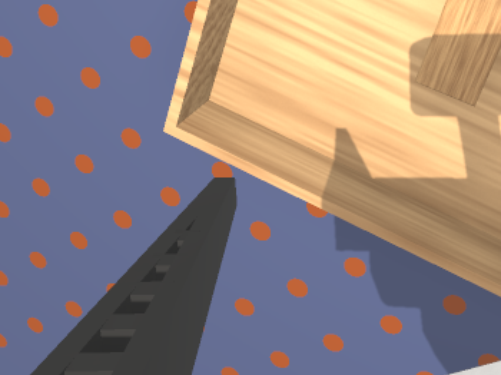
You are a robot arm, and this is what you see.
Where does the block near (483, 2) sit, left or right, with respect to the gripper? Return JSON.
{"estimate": "right"}
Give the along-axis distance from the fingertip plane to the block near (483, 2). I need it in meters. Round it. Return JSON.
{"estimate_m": 0.15}
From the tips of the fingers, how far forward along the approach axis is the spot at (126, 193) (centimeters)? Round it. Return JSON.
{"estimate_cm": 22}
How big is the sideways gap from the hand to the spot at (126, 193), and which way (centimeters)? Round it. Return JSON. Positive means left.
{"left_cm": 13}
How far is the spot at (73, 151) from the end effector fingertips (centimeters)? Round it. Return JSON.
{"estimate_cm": 29}
